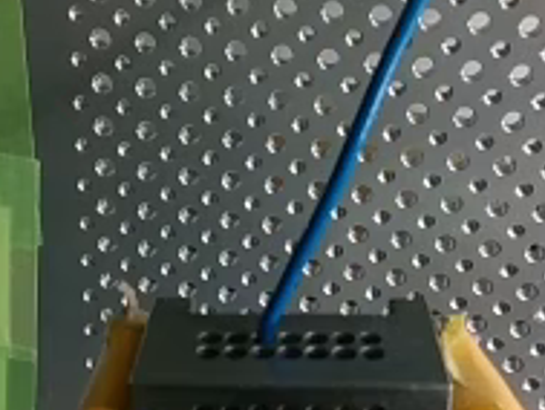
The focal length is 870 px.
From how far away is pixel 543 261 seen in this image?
39.3 centimetres

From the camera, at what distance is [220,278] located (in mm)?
419

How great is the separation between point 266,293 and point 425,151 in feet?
0.340

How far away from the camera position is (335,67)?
370 millimetres

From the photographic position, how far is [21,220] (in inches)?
16.55

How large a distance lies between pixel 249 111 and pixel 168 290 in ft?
0.333

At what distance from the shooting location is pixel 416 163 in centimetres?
38.4

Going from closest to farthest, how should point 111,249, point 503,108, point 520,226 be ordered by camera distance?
point 503,108, point 520,226, point 111,249

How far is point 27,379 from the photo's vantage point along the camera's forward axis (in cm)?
45.9

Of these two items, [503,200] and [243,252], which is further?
[243,252]

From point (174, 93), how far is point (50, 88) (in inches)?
2.24

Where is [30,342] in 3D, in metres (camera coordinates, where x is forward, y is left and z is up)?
(0.448, 0.125, -0.071)

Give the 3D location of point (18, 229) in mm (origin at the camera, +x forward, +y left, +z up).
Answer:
(423, 123, -12)

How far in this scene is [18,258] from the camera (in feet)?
1.408

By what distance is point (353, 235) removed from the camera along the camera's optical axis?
0.404 metres

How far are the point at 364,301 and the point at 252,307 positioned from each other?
0.055 metres

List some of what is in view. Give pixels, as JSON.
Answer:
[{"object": "dark grey connector", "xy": [292, 379]}]

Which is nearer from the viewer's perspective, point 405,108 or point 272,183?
point 405,108
